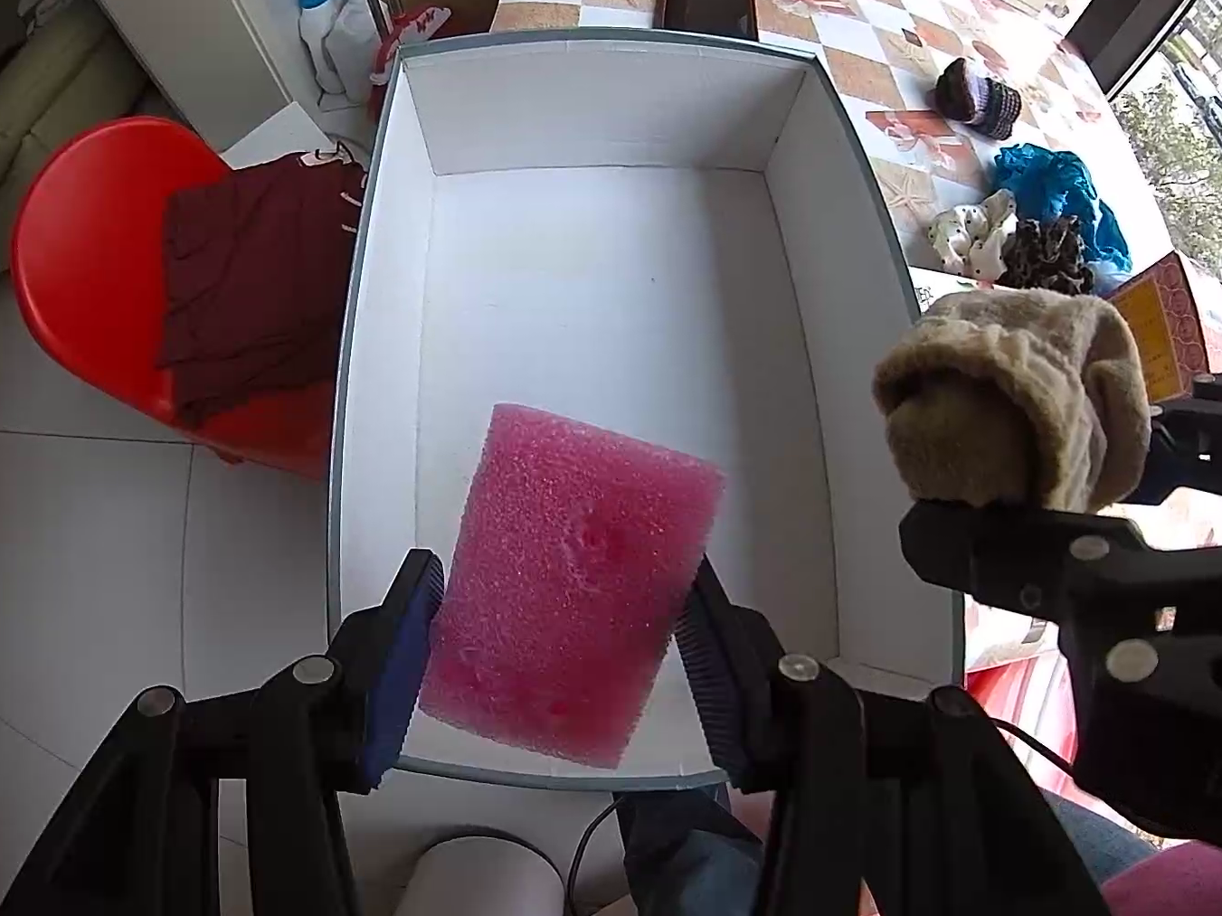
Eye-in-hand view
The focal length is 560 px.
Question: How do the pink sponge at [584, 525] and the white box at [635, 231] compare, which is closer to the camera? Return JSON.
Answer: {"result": "pink sponge"}

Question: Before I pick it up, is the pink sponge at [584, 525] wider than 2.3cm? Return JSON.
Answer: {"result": true}

